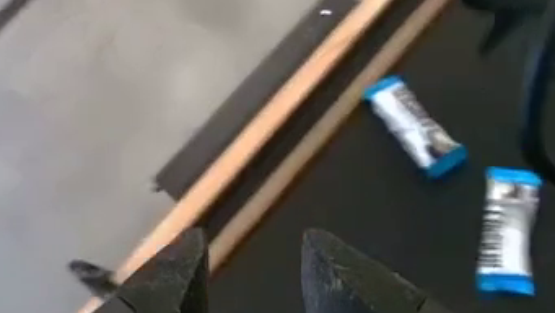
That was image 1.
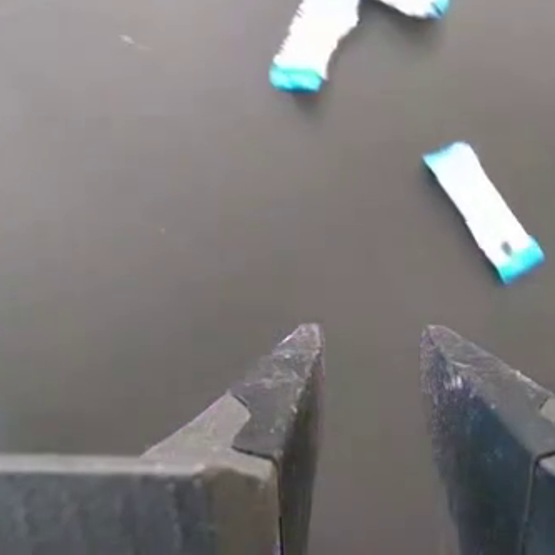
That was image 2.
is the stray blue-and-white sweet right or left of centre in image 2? right
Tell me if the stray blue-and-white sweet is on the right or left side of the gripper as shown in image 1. right
